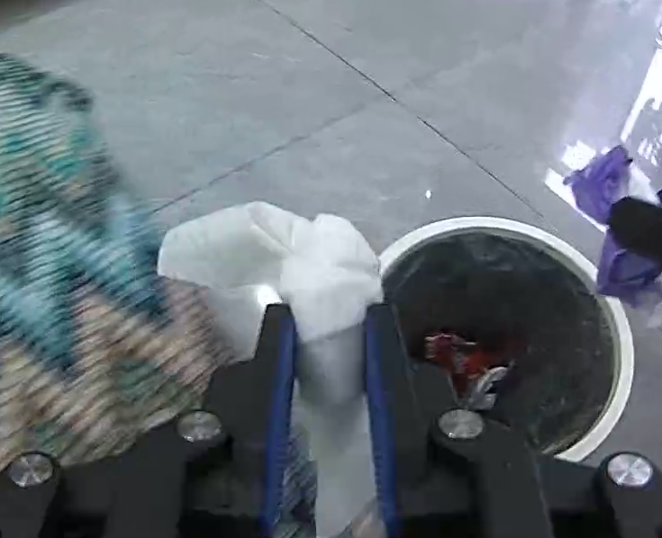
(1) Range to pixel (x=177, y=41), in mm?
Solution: 1115 mm
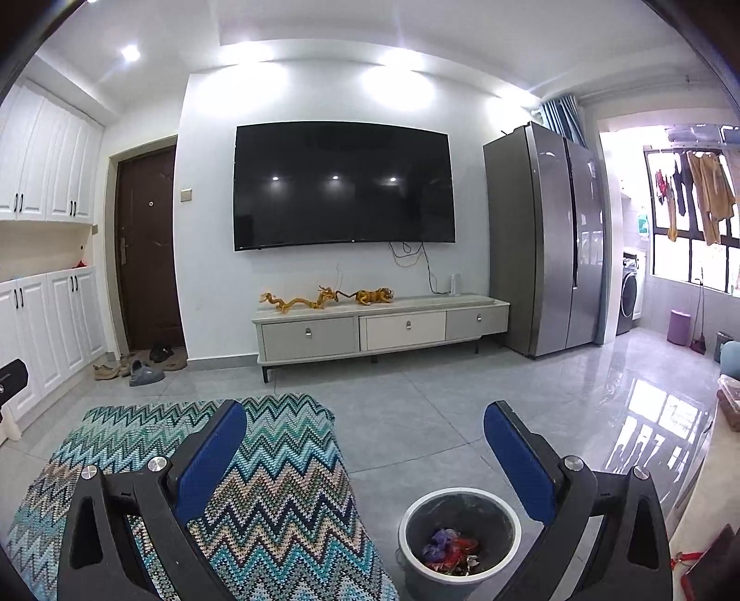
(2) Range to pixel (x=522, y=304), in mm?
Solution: 1900 mm
